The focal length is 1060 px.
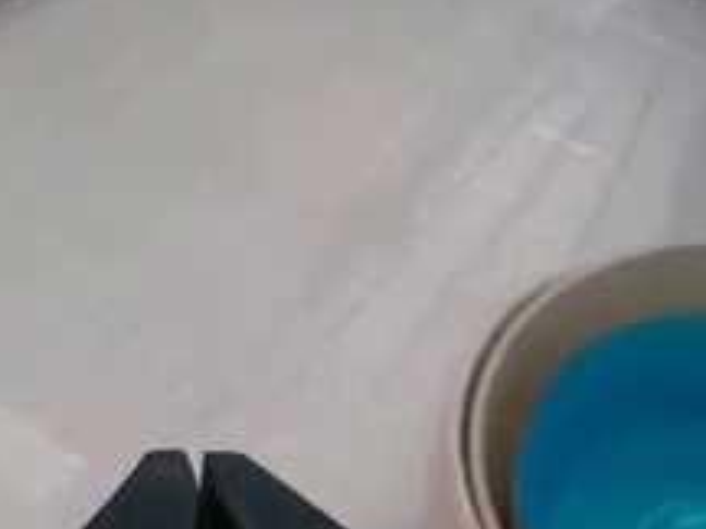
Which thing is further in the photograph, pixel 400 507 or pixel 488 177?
pixel 488 177

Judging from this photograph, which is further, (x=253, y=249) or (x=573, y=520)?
(x=253, y=249)

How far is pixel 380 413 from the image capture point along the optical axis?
430mm

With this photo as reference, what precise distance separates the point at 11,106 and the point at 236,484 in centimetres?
45.5

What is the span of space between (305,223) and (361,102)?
0.109 m

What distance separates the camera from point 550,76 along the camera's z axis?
0.646 metres

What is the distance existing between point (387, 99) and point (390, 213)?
0.095 m

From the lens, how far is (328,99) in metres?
0.579

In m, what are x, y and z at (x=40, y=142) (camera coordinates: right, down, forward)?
(-0.150, -0.060, 0.498)

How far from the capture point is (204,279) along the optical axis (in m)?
0.459

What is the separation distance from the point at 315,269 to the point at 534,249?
11.0 centimetres

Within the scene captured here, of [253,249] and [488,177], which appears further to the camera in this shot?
[488,177]

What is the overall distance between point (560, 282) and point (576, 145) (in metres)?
0.279

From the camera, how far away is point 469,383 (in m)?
0.313

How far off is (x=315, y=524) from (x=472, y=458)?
21.1 cm

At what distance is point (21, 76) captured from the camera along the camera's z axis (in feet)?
1.741

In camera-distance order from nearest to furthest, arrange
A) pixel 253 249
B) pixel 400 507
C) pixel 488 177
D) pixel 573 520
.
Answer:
pixel 573 520
pixel 400 507
pixel 253 249
pixel 488 177

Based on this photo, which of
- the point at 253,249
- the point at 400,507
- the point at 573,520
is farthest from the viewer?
the point at 253,249

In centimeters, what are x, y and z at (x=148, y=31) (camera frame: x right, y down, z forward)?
(-11.4, -13.1, 58.8)

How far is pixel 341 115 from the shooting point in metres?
0.572

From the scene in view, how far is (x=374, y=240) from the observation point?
50.5 centimetres

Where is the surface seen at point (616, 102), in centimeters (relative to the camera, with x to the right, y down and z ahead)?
(13.9, -8.9, 64.1)

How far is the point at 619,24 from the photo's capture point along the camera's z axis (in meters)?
0.711
